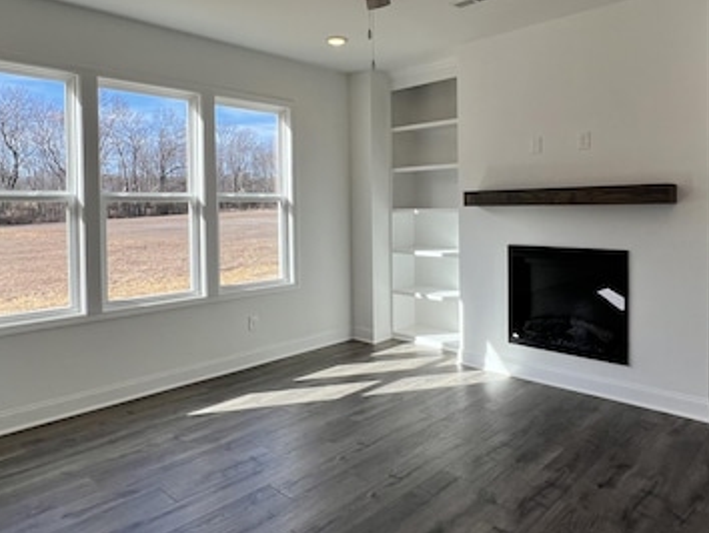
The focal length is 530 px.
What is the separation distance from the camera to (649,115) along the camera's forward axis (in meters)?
3.26

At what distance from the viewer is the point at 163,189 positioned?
4.10m

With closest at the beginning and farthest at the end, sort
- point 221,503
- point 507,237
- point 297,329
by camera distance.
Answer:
point 221,503 → point 507,237 → point 297,329

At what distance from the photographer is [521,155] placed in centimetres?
394

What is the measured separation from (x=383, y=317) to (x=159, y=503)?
3.06 metres

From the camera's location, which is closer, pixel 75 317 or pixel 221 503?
pixel 221 503

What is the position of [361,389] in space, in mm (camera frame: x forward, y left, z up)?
(4014, -68, -892)

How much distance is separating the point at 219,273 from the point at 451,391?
6.81 ft

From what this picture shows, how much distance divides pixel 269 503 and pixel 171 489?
20.8 inches

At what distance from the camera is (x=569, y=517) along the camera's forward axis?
236 cm

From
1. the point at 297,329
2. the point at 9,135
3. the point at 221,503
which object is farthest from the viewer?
the point at 297,329

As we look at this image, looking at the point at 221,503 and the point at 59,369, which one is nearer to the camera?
the point at 221,503

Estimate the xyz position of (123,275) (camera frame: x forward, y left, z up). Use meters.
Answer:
(3.92, 1.65, -0.04)

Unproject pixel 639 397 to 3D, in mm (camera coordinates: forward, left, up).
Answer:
(3519, -1924, -864)

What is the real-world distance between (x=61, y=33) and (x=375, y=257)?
311cm

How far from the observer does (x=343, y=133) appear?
17.2 feet

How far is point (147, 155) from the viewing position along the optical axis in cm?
399

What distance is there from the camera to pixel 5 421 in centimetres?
344

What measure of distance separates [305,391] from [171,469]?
124 cm

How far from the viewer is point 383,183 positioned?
5227 mm

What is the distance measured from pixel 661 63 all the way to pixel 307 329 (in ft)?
11.9

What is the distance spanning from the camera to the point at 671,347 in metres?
3.33

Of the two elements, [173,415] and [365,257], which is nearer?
[173,415]
